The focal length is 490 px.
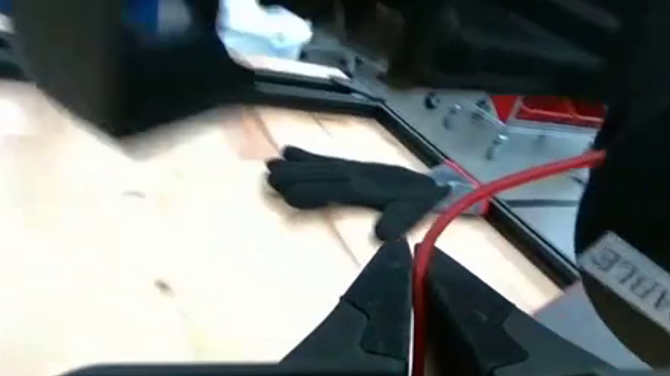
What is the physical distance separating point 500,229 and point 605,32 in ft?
1.32

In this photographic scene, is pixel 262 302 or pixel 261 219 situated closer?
pixel 262 302

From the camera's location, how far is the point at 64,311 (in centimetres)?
25.6

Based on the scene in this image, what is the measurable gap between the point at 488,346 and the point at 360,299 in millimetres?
21

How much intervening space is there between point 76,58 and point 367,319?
1.91 inches

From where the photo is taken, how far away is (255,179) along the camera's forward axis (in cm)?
42.1

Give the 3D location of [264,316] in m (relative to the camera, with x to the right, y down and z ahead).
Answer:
(-0.041, 0.075, 0.292)

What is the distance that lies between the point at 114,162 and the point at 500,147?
3082 mm

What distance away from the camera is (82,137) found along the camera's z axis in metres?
0.40

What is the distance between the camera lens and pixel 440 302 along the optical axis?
7.8 cm

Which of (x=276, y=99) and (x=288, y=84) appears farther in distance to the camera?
(x=288, y=84)

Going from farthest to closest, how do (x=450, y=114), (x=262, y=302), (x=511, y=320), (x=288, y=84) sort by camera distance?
(x=450, y=114)
(x=288, y=84)
(x=262, y=302)
(x=511, y=320)

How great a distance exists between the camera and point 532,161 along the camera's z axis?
3.15 meters

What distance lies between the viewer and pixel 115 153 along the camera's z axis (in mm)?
390

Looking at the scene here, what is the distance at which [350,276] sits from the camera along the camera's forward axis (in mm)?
347

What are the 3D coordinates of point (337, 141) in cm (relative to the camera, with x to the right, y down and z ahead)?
(0.4, -5.1, 54.4)

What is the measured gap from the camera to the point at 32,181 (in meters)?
0.33
